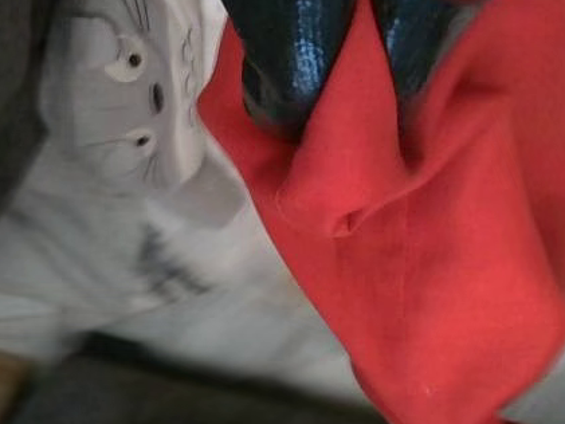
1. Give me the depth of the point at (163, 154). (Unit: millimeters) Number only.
794
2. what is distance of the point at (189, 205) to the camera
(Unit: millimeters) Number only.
903
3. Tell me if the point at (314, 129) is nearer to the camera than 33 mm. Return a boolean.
False
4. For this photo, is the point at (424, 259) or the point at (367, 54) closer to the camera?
point at (367, 54)
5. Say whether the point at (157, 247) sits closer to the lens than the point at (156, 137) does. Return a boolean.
False
